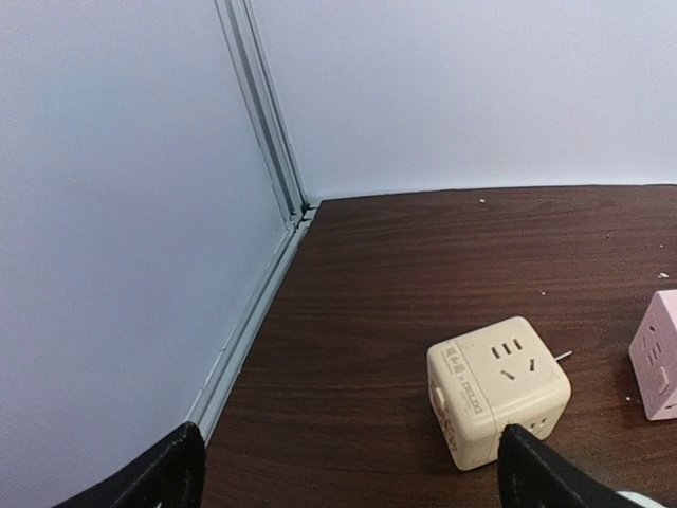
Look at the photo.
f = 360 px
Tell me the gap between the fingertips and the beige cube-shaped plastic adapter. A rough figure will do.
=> 9 centimeters
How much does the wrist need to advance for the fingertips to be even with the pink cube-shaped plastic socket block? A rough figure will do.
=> 6 centimeters
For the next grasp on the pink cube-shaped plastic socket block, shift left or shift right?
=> right
